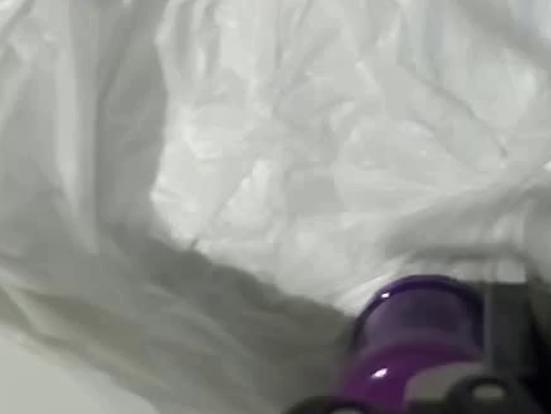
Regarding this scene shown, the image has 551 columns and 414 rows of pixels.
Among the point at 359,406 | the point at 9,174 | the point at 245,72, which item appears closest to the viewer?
the point at 359,406

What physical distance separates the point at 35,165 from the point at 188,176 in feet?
0.152

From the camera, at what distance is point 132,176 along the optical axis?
291 mm

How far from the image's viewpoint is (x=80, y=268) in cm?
26.6

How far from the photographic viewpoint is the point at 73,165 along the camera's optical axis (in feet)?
0.861

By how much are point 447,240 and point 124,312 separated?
0.303 ft

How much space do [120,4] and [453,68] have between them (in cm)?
9.0

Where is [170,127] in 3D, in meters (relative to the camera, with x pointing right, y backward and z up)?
(-0.029, -0.286, 0.023)

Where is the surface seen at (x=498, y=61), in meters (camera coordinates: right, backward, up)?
(0.063, -0.261, 0.042)

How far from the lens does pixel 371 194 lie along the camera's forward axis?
0.280 meters

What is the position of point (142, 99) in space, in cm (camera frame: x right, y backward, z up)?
(-3.6, -28.3, 3.1)

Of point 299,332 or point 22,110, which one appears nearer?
point 22,110

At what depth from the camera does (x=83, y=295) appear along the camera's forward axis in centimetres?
26.0

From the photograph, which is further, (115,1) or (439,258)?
(439,258)

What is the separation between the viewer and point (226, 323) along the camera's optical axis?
11.39 inches

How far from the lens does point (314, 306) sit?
0.293 meters

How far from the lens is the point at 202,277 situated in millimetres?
295

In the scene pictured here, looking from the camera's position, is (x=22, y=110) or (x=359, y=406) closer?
(x=359, y=406)

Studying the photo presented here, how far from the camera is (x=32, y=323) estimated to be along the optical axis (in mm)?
247

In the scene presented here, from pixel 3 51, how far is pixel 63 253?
5.3 centimetres

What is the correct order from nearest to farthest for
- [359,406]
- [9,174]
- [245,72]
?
1. [359,406]
2. [9,174]
3. [245,72]

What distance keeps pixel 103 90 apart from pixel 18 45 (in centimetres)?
2.3
